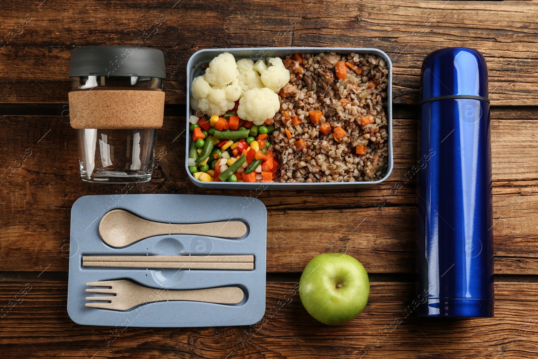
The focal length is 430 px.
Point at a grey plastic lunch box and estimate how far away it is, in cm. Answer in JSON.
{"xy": [272, 52], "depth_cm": 40.5}
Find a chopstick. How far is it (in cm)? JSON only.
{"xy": [173, 258], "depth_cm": 41.0}
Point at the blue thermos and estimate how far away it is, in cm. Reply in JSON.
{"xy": [456, 187], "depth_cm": 38.7}
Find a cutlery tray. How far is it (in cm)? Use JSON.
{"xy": [170, 247], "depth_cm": 41.7}
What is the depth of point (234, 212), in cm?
42.0
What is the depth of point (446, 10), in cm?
43.6
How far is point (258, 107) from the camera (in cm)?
39.2
